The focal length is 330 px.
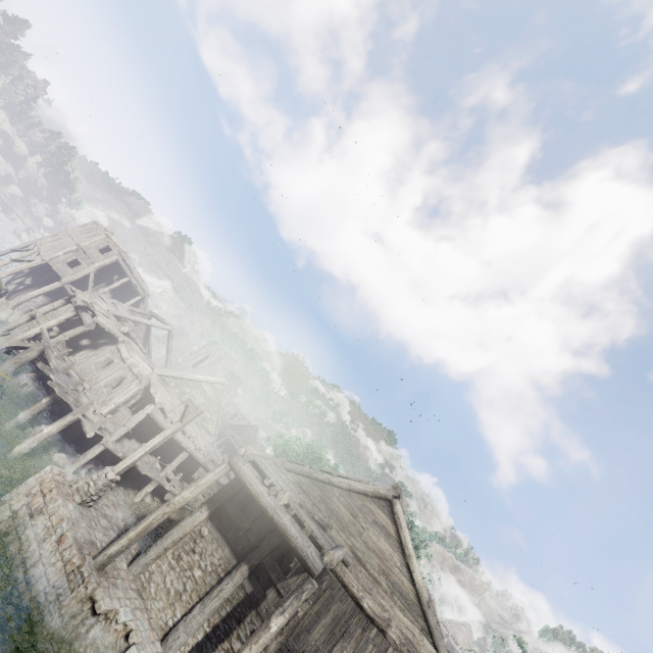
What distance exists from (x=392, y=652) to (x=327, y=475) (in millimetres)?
5357

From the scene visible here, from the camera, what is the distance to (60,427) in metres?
13.8

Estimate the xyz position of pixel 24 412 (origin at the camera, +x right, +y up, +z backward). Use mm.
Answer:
(-13556, -3876, -14680)

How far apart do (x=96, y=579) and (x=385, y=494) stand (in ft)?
30.2

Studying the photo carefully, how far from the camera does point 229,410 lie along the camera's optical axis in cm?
6525

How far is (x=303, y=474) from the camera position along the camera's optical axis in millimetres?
13188

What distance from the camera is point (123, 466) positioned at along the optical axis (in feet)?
39.3

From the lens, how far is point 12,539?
31.7 feet

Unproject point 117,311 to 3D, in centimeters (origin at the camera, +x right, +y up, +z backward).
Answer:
(-1592, 113, -2491)

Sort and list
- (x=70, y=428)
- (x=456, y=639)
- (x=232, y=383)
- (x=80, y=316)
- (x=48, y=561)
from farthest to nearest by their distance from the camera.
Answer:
(x=456, y=639) → (x=232, y=383) → (x=80, y=316) → (x=70, y=428) → (x=48, y=561)

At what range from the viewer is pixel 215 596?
10.6 meters

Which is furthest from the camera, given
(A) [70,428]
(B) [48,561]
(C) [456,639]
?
(C) [456,639]

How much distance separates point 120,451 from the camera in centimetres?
1586

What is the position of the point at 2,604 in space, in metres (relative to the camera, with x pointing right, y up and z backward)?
(-8.04, -6.90, -8.10)

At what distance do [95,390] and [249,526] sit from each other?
1245 centimetres

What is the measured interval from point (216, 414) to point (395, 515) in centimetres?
1563

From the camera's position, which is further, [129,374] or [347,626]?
[129,374]

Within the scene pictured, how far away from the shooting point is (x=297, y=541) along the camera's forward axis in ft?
32.4

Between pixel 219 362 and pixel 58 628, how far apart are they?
3103cm

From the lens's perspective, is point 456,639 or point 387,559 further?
point 456,639

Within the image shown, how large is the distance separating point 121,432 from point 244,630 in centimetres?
1034

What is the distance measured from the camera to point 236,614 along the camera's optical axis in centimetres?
1051

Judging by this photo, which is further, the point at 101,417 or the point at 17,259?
the point at 17,259
